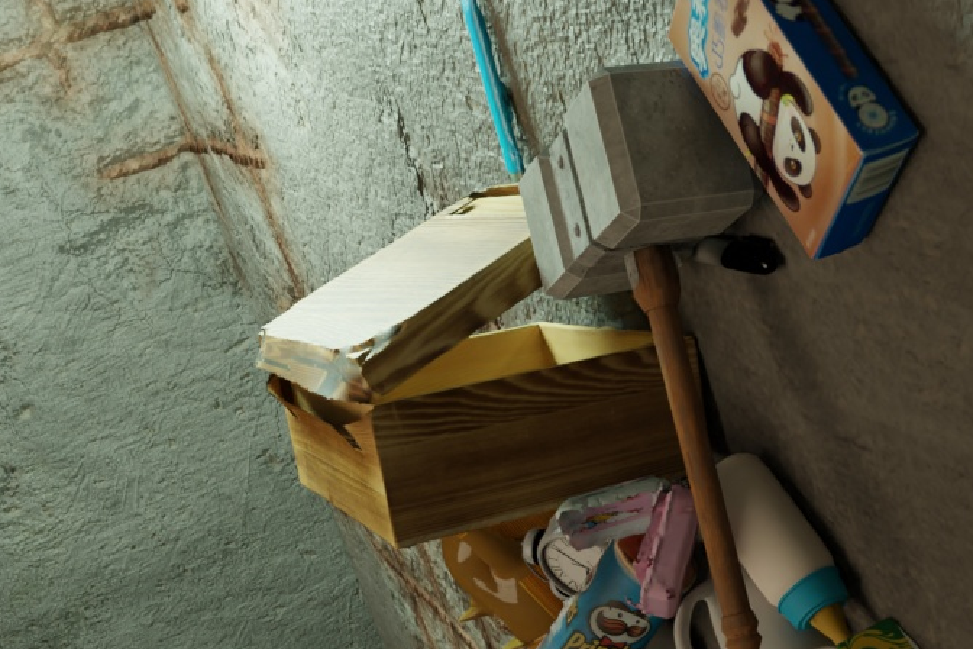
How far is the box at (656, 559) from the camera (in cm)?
90.1
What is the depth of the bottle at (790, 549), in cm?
84.0
